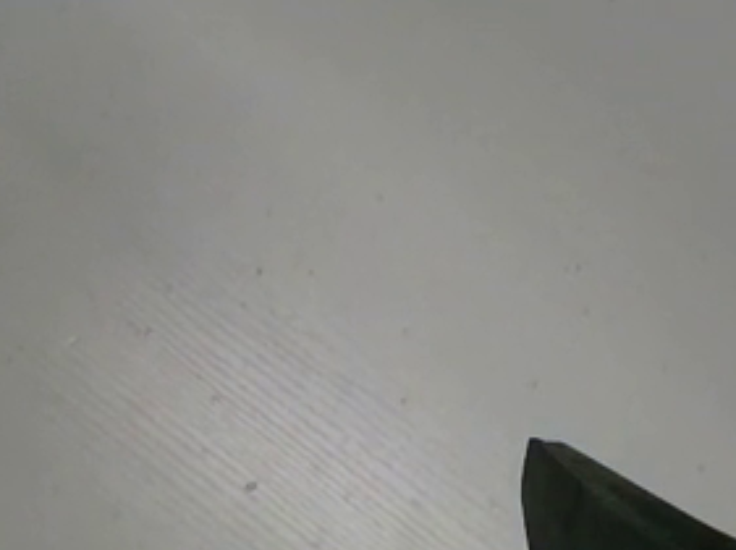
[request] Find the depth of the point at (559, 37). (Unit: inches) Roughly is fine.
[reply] ~19 inches
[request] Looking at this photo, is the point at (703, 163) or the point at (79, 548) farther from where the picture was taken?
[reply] The point at (703, 163)
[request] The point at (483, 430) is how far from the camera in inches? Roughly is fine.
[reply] ~16 inches
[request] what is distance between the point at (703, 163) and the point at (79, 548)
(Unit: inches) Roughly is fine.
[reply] ~13 inches
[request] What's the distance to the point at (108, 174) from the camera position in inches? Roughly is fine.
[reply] ~15 inches
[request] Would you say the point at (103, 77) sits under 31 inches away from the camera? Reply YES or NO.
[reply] YES
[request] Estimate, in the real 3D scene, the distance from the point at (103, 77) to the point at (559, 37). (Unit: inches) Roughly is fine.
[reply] ~8 inches
